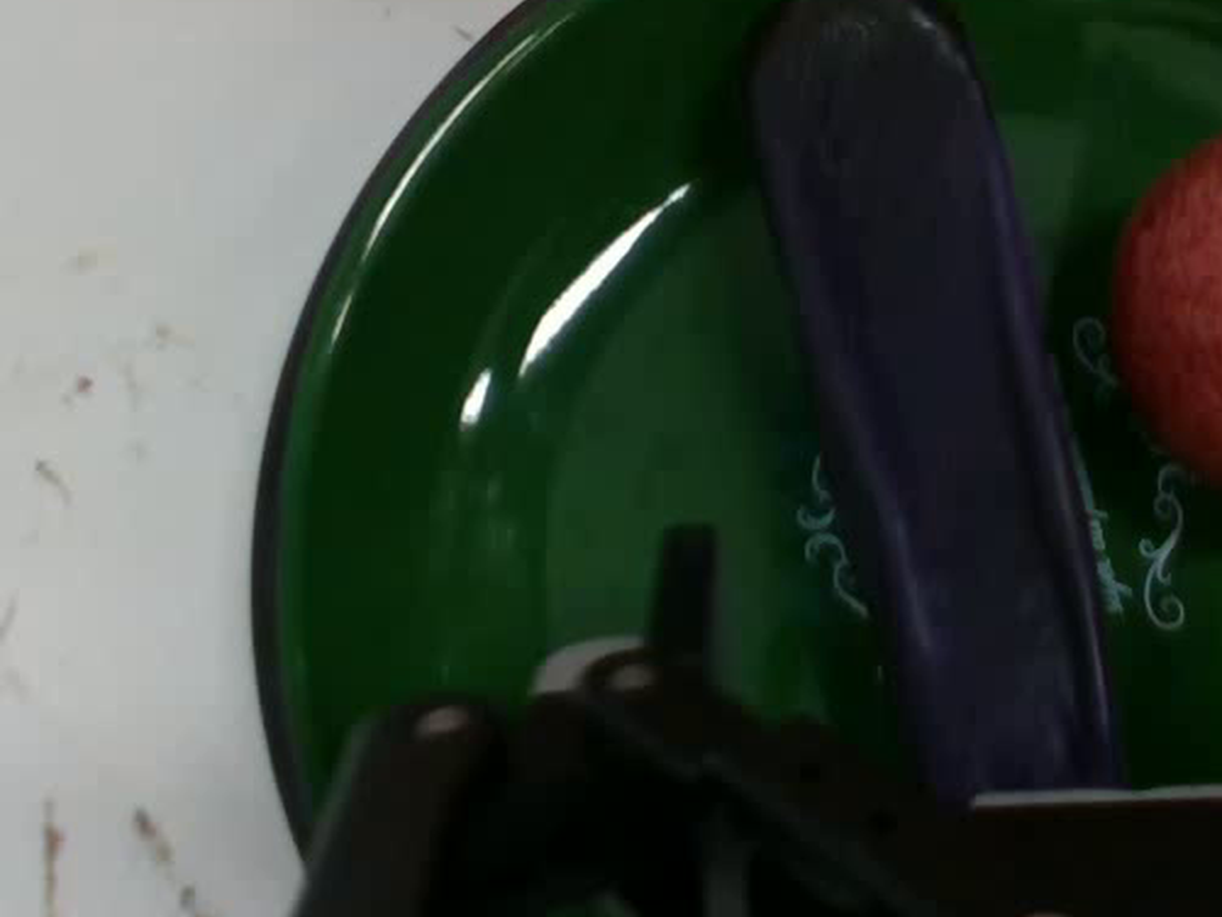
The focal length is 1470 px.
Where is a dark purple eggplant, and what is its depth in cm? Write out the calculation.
Location: (928, 415)
Edge pixels: (821, 418), (1055, 366)
Span in pixels = sqrt((1055 - 821)^2 + (418 - 366)^2) = 240 px
Real span ≈ 3.4 cm
Depth = focal length * real span / span in pixels = 1470 * 3.4 / 240 = 20.8 cm
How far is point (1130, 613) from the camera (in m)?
0.22
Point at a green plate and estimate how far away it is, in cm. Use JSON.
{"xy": [537, 415], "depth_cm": 23.7}
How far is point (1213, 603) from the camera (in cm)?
22.4
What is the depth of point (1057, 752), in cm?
19.4
